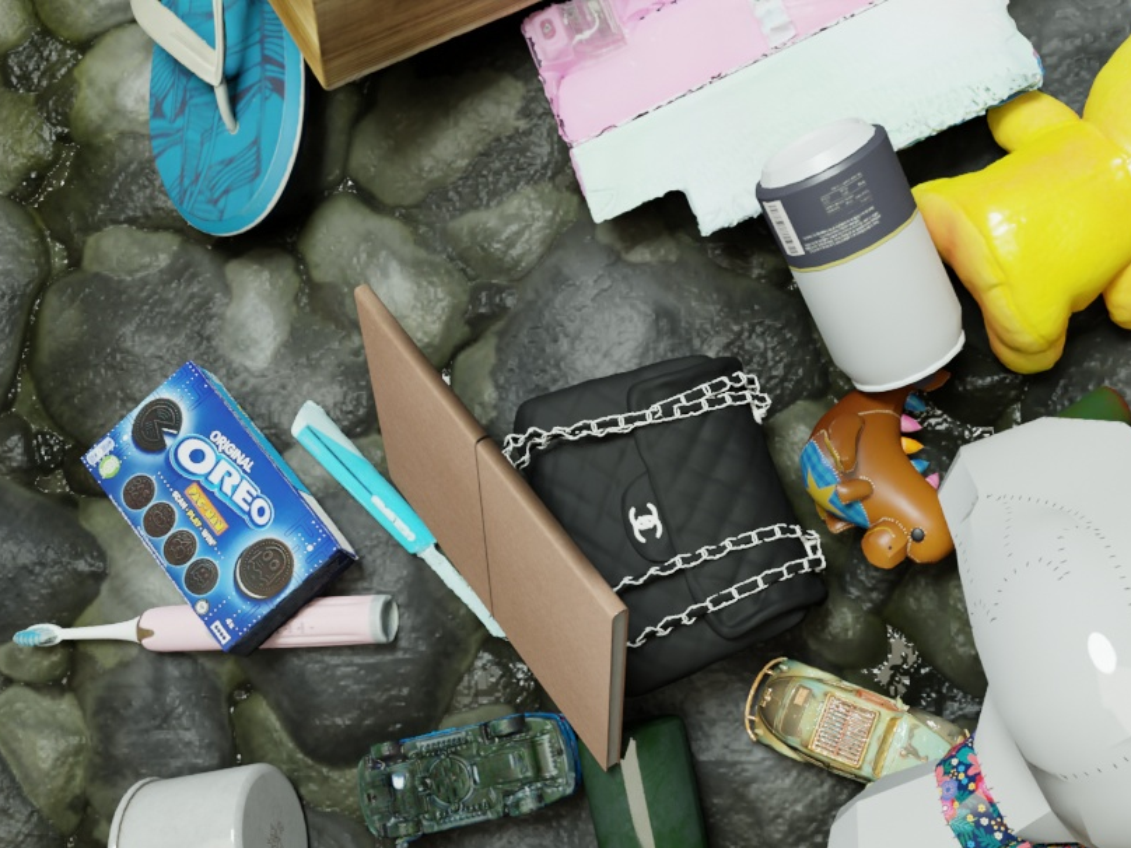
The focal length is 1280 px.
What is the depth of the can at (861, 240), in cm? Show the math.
Edge pixels: (806, 134), (918, 383)
True size ≈ 12.7 cm
Size in the image = √((918 - 806)² + (383 - 134)²) = 273 px
Distance = focal length × true size / size in the image = 1280 × 12.7 / 273 = 59.5 cm
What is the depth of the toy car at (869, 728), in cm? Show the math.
Edge pixels: (751, 685), (937, 760)
True size ≈ 9.7 cm
Size in the image = √((937 - 751)² + (760 - 685)²) = 201 px
Distance = focal length × true size / size in the image = 1280 × 9.7 / 201 = 61.8 cm
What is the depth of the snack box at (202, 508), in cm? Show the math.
Edge pixels: (137, 405), (299, 611)
True size ≈ 14.1 cm
Size in the image = √((299 - 137)² + (611 - 405)²) = 262 px
Distance = focal length × true size / size in the image = 1280 × 14.1 / 262 = 68.9 cm
